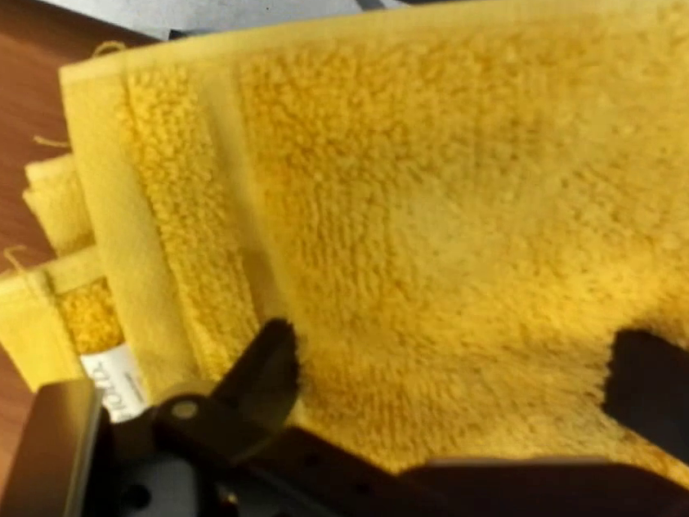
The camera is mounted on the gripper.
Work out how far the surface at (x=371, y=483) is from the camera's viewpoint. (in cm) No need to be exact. 8 centimeters or so.
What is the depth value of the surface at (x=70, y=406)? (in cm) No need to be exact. The camera is 11 centimeters from the surface at (x=70, y=406).
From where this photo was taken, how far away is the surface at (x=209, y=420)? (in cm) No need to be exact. Its depth is about 11 centimeters.
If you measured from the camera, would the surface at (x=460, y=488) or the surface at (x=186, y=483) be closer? I'd say the surface at (x=460, y=488).
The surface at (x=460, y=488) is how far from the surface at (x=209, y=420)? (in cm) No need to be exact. Best guess: 5 centimeters.
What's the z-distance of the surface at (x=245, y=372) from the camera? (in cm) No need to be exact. About 12 centimeters.
